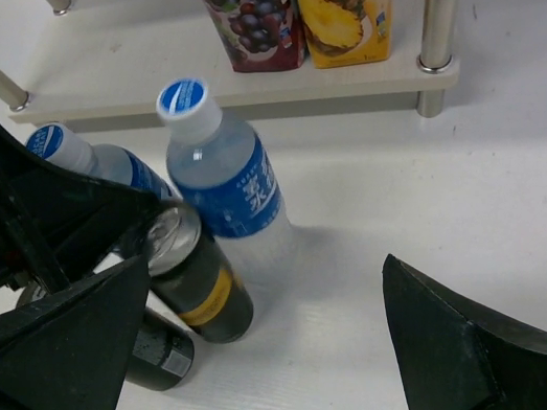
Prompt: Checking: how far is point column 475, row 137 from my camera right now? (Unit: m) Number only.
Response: 0.391

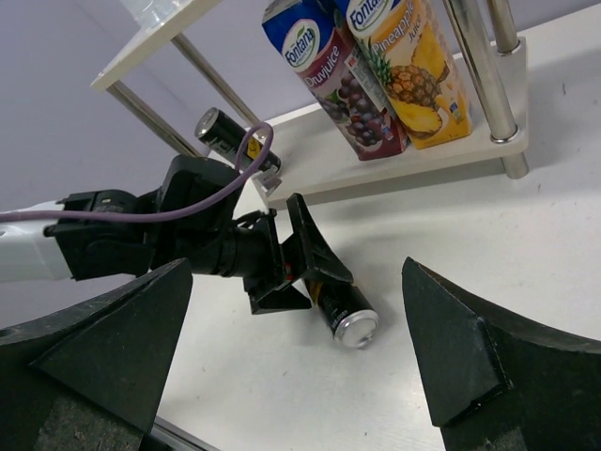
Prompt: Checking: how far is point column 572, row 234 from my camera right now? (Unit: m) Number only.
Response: 0.367

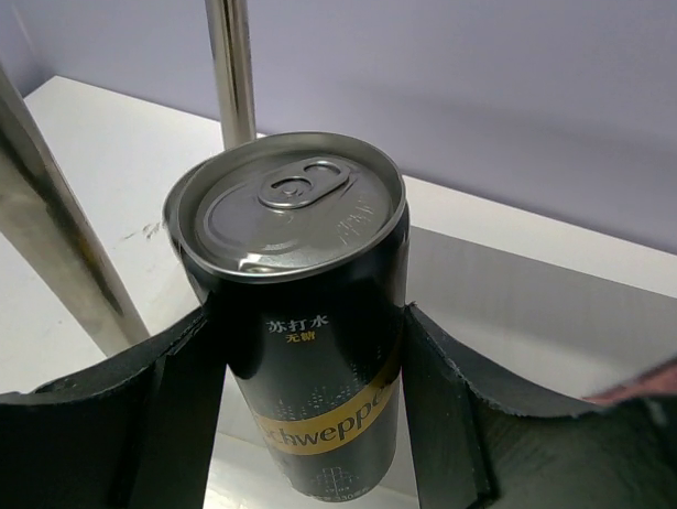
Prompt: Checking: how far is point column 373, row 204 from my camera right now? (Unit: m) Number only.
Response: 0.106

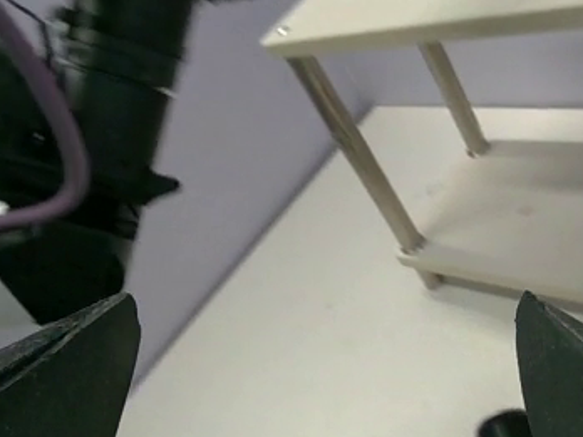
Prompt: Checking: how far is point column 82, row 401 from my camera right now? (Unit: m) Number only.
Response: 0.122

